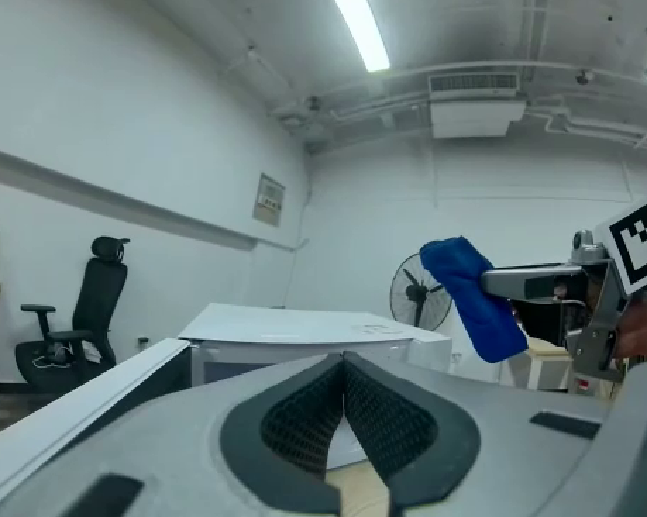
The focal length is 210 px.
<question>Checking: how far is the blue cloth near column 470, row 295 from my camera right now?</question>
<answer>About 0.6 feet</answer>
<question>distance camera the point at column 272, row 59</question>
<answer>About 5.6 feet</answer>
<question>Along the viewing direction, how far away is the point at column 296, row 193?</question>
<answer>About 9.6 feet</answer>
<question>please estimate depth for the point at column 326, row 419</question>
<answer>About 0.3 feet</answer>
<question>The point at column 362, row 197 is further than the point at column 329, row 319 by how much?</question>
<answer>About 7.2 feet</answer>
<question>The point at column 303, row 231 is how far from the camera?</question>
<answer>About 9.8 feet</answer>
